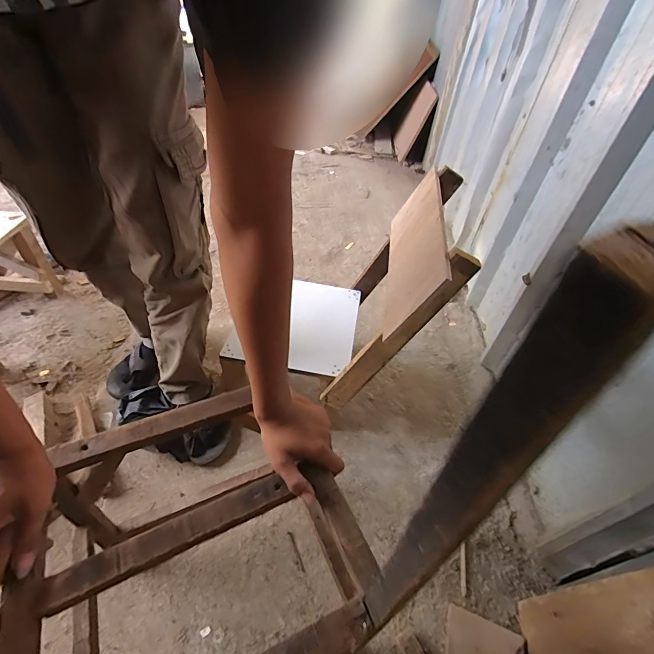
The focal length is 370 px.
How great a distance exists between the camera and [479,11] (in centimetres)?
131.5

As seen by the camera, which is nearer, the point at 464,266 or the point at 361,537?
the point at 361,537

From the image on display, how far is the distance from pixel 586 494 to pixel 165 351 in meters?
0.868

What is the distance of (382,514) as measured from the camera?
0.770m

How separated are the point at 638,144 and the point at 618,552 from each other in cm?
67.0

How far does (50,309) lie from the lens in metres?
1.142

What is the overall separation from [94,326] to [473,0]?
5.671 feet

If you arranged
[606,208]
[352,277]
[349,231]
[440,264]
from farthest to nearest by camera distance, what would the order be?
[349,231]
[352,277]
[606,208]
[440,264]

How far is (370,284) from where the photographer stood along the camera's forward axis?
3.069 feet

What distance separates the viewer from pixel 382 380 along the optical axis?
1.014 m

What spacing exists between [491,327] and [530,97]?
0.629 m

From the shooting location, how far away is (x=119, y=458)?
49.1 centimetres

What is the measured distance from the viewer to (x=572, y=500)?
714 mm

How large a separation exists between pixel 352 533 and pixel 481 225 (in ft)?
3.660

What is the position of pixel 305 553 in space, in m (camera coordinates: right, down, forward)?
(-0.042, 0.438, 0.711)

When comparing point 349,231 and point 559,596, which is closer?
point 559,596

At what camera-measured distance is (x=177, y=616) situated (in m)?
0.630

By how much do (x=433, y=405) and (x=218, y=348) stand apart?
627 millimetres

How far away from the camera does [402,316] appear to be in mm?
567

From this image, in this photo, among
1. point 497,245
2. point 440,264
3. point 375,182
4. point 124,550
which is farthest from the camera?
point 375,182

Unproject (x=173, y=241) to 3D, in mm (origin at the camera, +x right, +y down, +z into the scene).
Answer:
(-229, -128, 547)

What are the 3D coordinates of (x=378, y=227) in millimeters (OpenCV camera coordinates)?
(229, -439, 1624)
